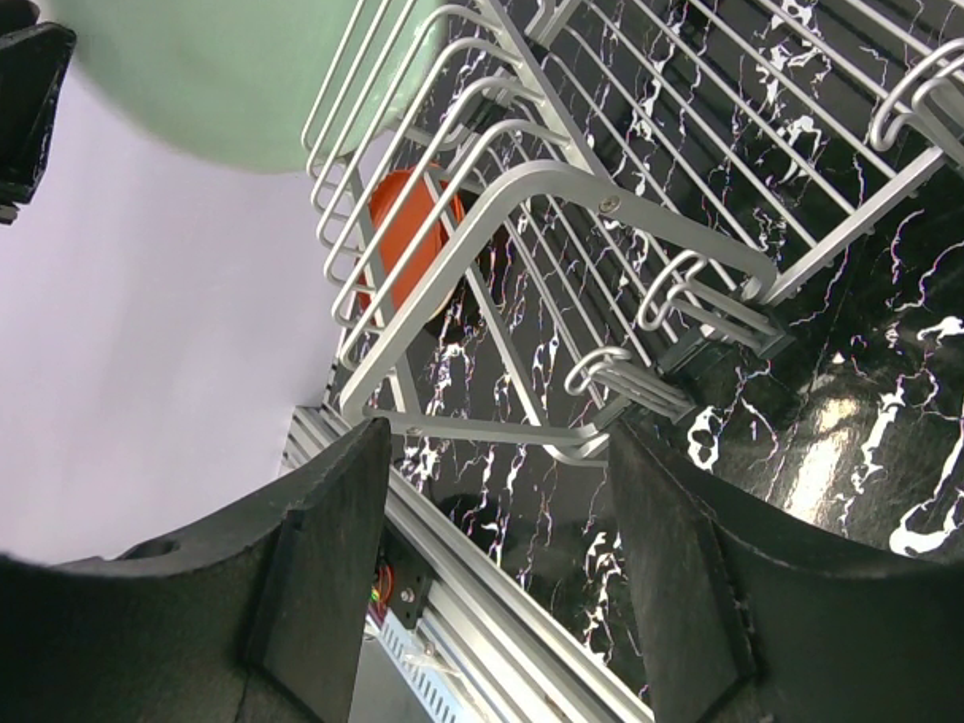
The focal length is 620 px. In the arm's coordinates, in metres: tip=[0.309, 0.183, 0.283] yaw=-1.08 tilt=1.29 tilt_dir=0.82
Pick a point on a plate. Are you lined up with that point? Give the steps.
Plate: at (215, 51)
Where the gripper would land, going straight down: (892, 475)
Error right in the picture ≈ -0.212 m
Error up in the picture ≈ 0.236 m
Picture right, in the arm's axes = (cos(yaw), sin(yaw)) = (cos(-1.08), sin(-1.08)) = (0.471, -0.882)
Picture up, in the arm's axes = (-sin(yaw), cos(yaw)) = (0.882, 0.471)
Move = error right * picture right + error up * picture up = -0.212 * (0.471, -0.882) + 0.236 * (0.882, 0.471) = (0.108, 0.298) m
Goal = tip + move = (0.309, 0.183) + (0.108, 0.298) = (0.417, 0.481) m
Length of the move = sqrt(0.108^2 + 0.298^2) = 0.317 m
Lined up (within 0.02 m)? 0.317 >= 0.02, so no
